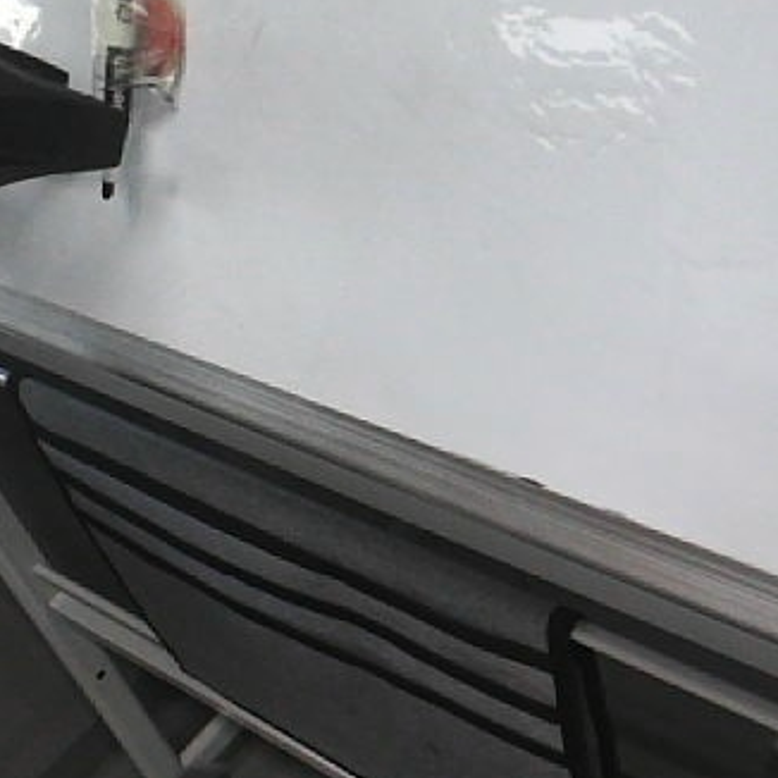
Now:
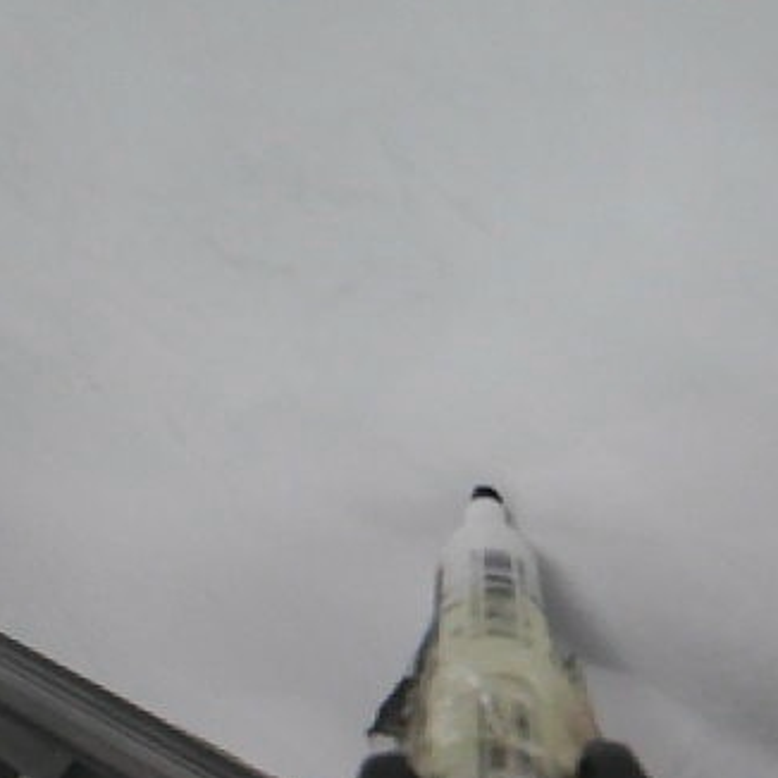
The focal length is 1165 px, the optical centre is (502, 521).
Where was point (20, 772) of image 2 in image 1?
out of view
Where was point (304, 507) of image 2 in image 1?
[564, 282]
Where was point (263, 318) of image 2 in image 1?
[557, 167]
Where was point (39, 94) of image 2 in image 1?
[445, 52]
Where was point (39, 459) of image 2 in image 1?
[394, 278]
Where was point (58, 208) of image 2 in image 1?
[442, 117]
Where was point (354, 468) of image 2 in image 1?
[599, 252]
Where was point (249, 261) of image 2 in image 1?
[554, 134]
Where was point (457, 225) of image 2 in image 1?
[677, 99]
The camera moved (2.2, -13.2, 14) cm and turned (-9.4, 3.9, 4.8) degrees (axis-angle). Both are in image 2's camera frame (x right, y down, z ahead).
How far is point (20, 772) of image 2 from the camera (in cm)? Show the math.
In image 1: out of view, so can't triangulate
Estimated depth ≈ 115.7 cm
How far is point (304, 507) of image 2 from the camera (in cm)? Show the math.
In image 1: (564, 282)
Lens distortion: small
Without the rotation = (564, 282) rotated by (9.4, -3.9, -4.8) degrees = (456, 73)
Shift in y = 73 - 507 = -434 px
Pixels from centre = 73 - 521 = -448 px
Depth = (focal length × move down - pixels from centre × move ahead) / shift = (1165 × (-13.2) - (-448) × 14) / (-434) = (-15378 - (-6272)) / (-434) = -9106 / (-434) = 21.0 cm
